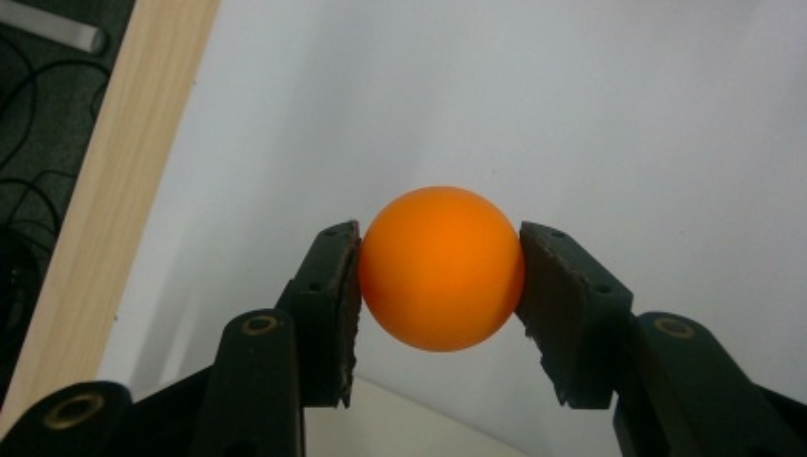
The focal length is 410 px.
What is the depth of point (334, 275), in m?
0.07
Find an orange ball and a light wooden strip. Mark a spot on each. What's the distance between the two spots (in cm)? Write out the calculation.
Orange ball: pixel (440, 259), depth: about 7.8 cm
Light wooden strip: pixel (170, 23), depth: about 35.9 cm
Gap in the image plane: about 28.1 cm
Depth gap = 35.9 - 7.8 = 28.1 cm
Total distance = sqrt(gap in the image plane^2 + depth gap^2) = sqrt(28.1^2 + 28.1^2) = 39.7 cm
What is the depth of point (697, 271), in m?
0.27
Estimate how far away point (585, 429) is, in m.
0.28
